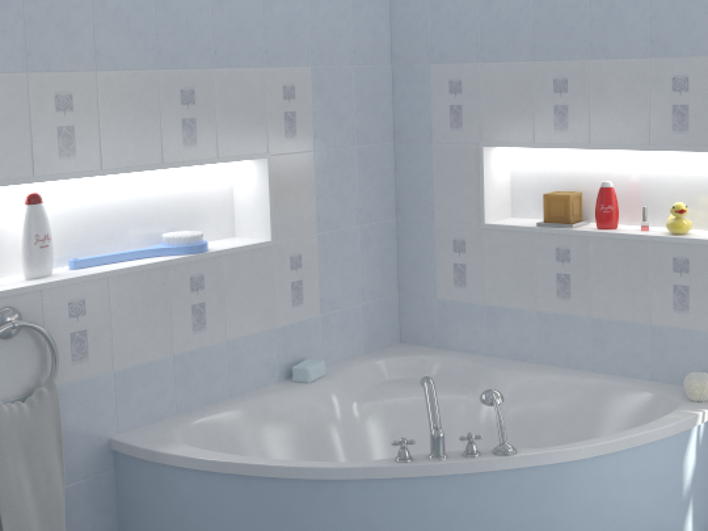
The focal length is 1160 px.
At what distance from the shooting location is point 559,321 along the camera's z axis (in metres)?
4.60

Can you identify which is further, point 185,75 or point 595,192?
point 595,192

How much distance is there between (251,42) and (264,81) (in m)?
0.16

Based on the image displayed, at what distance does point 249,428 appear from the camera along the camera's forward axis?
14.3 feet

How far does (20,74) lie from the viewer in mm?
3637

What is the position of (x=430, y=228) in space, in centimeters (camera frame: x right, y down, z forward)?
(33, -16, 496)

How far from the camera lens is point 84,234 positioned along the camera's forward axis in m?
4.10

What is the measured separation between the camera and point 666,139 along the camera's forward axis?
4165 millimetres

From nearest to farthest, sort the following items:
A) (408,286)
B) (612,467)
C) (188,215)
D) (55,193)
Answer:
(612,467) → (55,193) → (188,215) → (408,286)

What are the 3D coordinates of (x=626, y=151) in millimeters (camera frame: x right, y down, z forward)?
(1070, -448, 4494)

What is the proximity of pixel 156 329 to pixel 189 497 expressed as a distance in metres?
0.62

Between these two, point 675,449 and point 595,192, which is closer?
point 675,449

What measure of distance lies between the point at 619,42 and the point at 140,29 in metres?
1.72

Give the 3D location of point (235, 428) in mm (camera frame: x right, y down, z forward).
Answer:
(-425, 586, 4307)

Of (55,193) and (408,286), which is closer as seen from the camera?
(55,193)

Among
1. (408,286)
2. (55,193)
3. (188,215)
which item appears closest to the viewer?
(55,193)

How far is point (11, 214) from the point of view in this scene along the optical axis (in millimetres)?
3881

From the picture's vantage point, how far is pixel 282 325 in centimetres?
459

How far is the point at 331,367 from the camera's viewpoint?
479cm

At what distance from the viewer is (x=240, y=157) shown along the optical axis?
14.3 feet

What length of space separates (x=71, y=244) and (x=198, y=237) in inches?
17.6

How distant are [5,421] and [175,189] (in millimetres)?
1120

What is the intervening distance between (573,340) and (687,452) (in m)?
0.77
